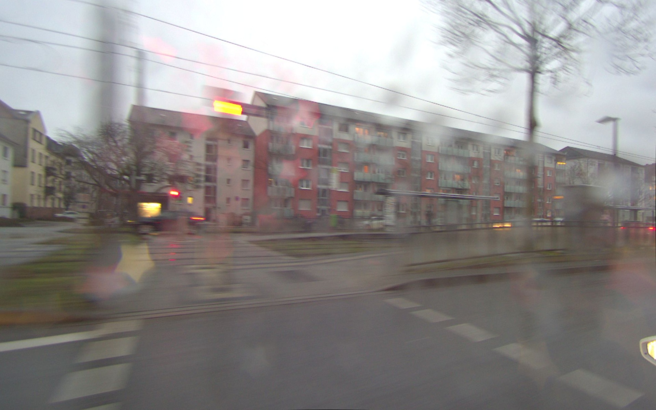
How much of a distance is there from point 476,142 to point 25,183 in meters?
72.7

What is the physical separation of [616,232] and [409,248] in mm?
9470

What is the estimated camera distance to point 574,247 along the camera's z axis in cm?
1075

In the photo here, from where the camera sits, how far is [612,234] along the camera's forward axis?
37.9ft

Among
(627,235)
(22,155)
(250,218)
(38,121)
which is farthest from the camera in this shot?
(38,121)

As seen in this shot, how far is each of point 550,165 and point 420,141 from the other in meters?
34.7

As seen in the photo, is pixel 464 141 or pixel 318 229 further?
pixel 464 141

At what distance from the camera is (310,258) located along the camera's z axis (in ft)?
30.1

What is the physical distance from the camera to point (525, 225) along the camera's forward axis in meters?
9.48

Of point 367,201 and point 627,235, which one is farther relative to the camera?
point 367,201

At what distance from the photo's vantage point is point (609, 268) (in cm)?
971

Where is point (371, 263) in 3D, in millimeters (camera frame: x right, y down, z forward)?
(988, 1311, 8156)

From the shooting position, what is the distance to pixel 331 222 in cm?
1937

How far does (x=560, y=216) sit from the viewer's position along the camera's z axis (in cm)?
1150

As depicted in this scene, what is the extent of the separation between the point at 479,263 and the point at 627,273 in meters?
4.07

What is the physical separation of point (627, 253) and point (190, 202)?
42.2 m

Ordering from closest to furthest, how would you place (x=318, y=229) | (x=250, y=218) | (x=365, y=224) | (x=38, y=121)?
(x=318, y=229) → (x=365, y=224) → (x=250, y=218) → (x=38, y=121)

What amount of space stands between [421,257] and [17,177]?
65042mm

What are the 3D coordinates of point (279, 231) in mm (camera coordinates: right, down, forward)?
(-2852, 1310, 19048)

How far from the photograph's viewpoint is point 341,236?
1731cm

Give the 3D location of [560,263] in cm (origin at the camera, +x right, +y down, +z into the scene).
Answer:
(625, 146, 914)

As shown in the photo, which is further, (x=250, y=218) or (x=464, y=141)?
(x=464, y=141)

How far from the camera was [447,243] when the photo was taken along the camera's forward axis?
799 centimetres
